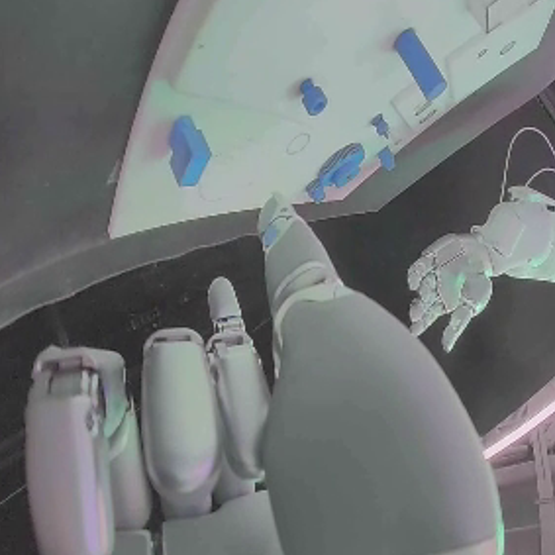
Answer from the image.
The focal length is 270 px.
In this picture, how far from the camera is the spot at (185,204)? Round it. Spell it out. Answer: twenty-one centimetres
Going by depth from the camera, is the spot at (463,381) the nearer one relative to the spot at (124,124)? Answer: no
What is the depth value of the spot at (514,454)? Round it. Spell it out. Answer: one hundred eighty-five centimetres
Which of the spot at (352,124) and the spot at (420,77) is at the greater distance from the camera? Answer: the spot at (352,124)
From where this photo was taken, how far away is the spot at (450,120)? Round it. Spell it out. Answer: thirty-seven centimetres
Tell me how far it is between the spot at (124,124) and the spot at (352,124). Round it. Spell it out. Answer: twenty centimetres
